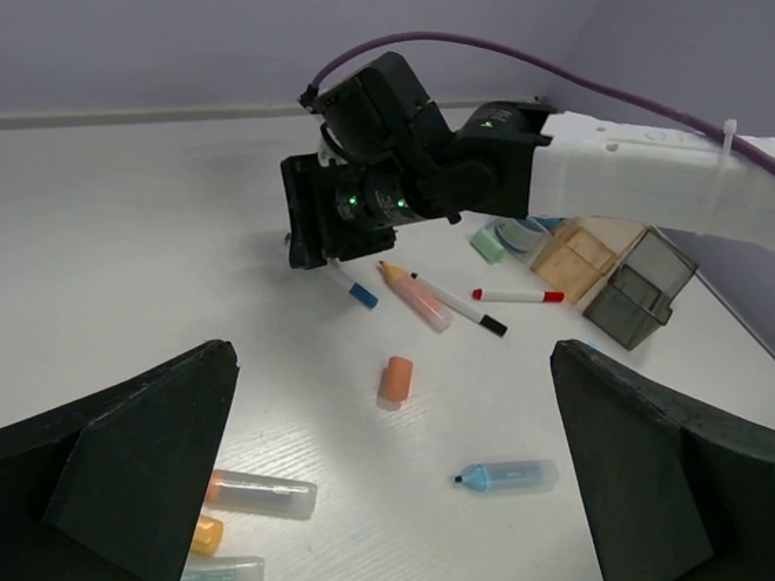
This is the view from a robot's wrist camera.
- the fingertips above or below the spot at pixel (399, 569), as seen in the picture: above
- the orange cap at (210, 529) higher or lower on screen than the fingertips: lower
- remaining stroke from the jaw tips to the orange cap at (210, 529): 2.2 centimetres
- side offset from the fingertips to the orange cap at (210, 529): 13.3 centimetres left
